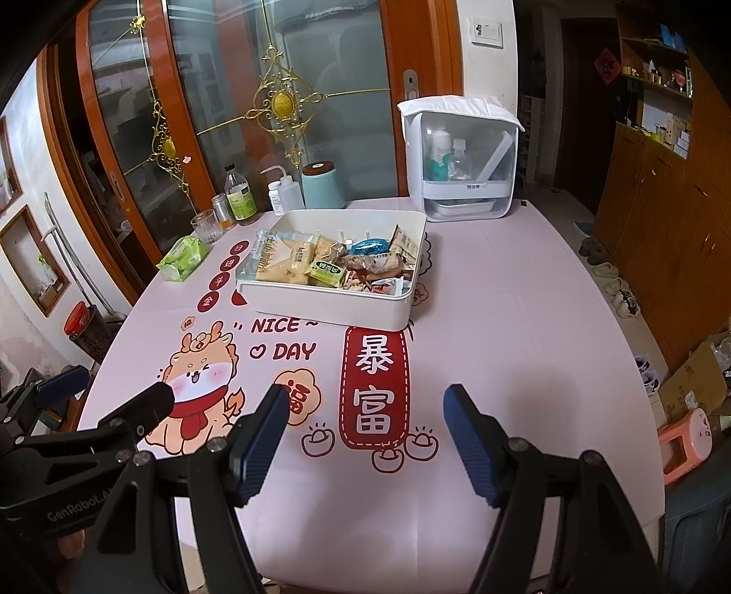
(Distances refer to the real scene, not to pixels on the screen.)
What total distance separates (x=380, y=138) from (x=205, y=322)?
0.637 metres

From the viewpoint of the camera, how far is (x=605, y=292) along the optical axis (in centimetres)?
131.2

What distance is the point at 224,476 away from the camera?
0.069 m

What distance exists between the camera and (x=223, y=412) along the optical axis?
359 millimetres

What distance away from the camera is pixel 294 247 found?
1.608ft

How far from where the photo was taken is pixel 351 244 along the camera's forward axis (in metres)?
0.591

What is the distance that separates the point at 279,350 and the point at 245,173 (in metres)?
0.624

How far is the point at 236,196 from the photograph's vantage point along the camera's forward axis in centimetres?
67.5

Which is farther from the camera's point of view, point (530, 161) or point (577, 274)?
point (530, 161)

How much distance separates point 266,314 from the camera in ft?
1.598

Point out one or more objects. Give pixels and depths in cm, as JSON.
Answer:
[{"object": "snacks", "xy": [293, 263], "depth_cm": 46.9}]

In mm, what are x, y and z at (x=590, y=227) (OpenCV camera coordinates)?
(1970, -761, 1772)

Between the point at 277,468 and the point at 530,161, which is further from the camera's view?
the point at 530,161

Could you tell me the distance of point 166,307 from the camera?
547mm

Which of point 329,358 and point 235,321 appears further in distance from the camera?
point 235,321

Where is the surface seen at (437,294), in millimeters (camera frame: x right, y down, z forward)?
(123, -35, 473)

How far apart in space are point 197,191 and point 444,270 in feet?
2.642

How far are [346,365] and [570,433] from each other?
1.113ft
